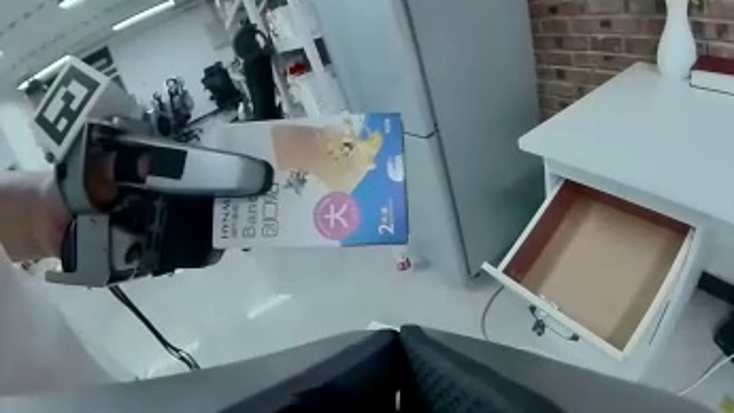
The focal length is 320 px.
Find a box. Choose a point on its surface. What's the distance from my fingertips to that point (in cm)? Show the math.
Where the fingertips would meet: pixel (376, 321), depth ≈ 10.7 cm
Box: pixel (337, 190), depth ≈ 20.0 cm
Ahead = object depth − fingertip depth = 20.0 − 10.7 = 9.3 cm
Right of the fingertips ≈ -3.0 cm
Down from the fingertips ≈ -4.1 cm
Distance = √(ahead² + right² + down²) = √(9.3² + (-3.0)² + (-4.1)²) = 10.6 cm
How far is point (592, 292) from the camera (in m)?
0.601
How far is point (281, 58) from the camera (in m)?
1.963
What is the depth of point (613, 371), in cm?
76.2
